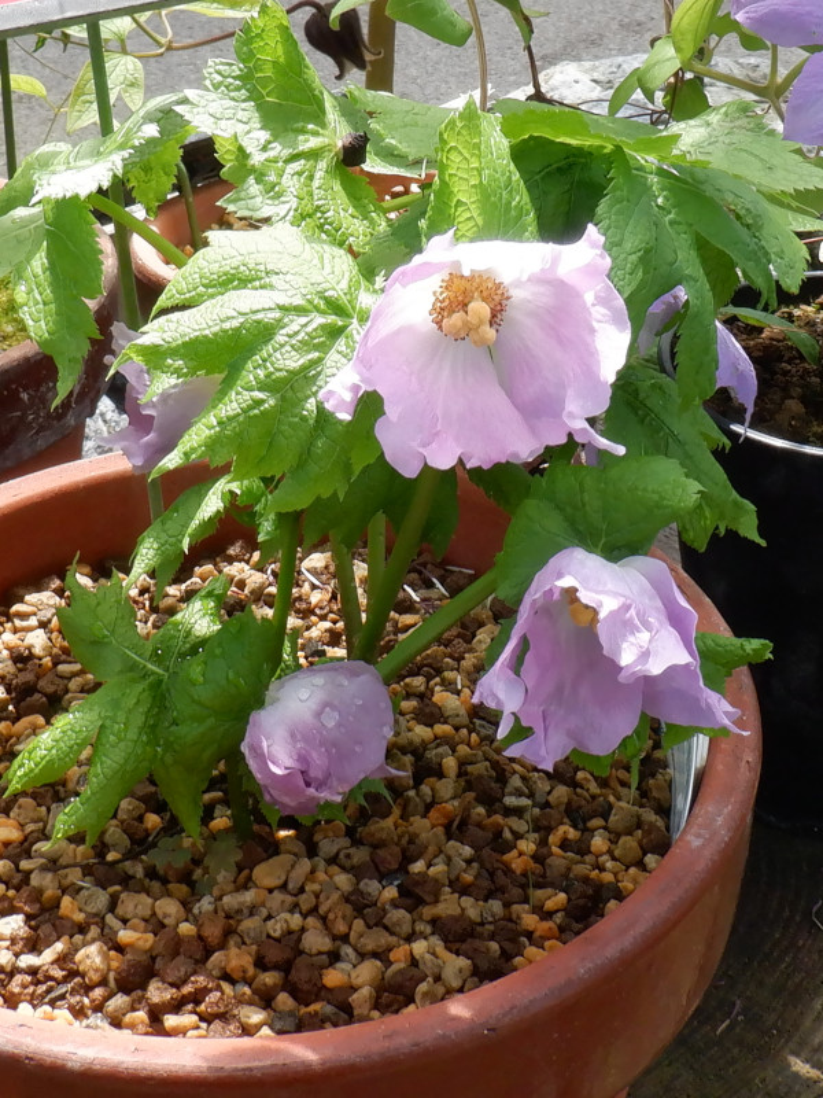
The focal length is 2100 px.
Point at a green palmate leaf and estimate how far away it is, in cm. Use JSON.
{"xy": [261, 349], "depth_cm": 56.6}
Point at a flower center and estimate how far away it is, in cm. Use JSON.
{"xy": [469, 308], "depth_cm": 53.7}
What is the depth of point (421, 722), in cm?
78.9
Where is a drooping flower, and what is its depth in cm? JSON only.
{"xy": [488, 352], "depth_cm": 55.5}
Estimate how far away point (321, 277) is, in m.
0.575
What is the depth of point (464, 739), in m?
0.784
